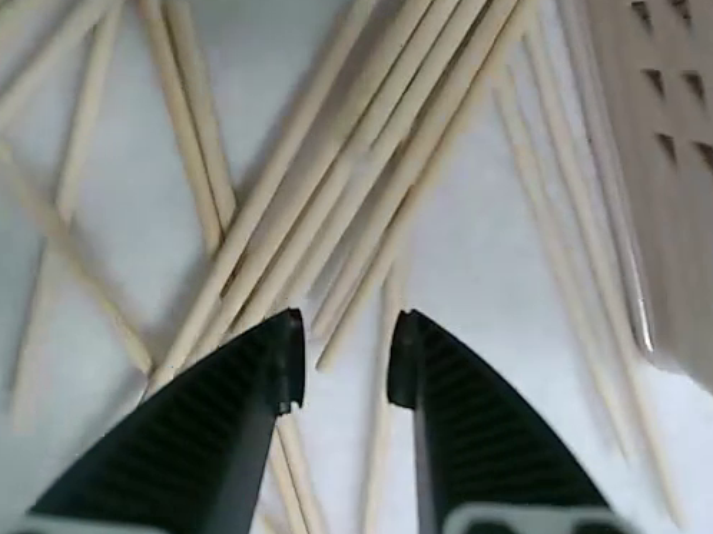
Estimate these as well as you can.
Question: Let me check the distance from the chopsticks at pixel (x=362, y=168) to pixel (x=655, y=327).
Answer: about 4.2 inches

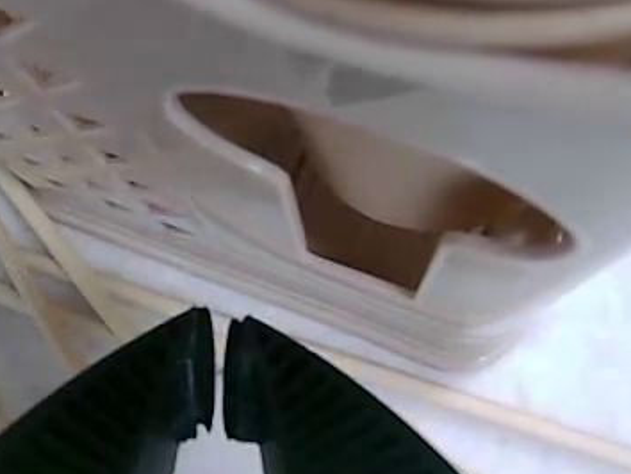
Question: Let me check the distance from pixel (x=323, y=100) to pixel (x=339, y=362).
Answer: about 5.6 inches

